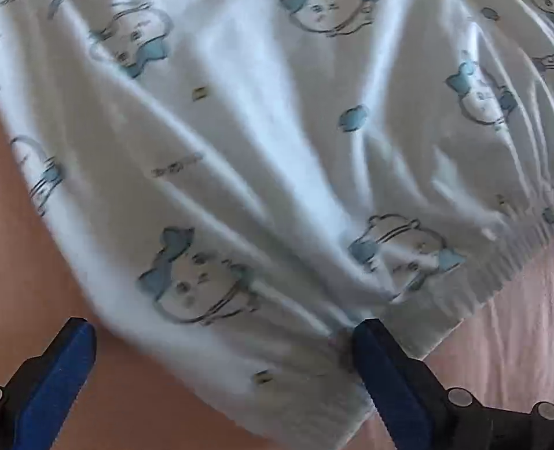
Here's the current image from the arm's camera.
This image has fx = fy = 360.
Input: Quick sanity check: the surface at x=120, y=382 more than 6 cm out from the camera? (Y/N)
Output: Y
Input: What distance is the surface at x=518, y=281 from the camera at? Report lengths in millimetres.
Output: approx. 126 mm
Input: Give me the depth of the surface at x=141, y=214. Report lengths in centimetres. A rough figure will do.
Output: approx. 11 cm
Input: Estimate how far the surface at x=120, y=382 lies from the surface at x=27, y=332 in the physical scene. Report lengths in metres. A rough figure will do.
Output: approx. 0.04 m
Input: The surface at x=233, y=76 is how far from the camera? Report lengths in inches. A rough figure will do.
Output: approx. 5 in
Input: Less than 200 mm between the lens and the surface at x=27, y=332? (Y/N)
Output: Y
